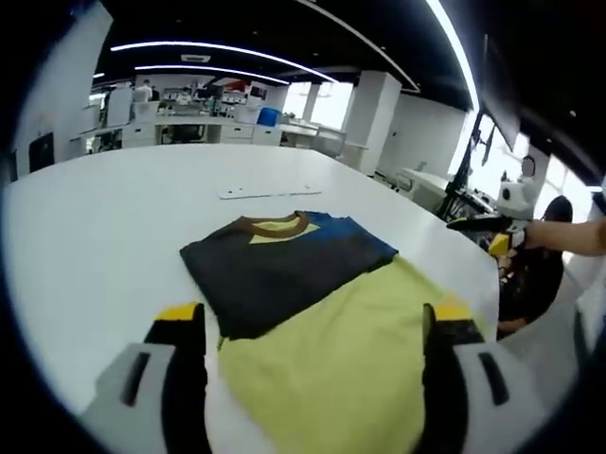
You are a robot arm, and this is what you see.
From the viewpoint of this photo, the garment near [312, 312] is 21.2 centimetres away.
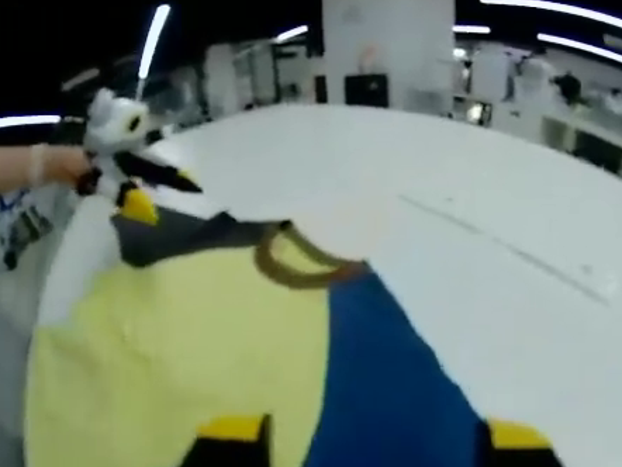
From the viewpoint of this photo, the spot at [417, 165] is 50.0 centimetres away.
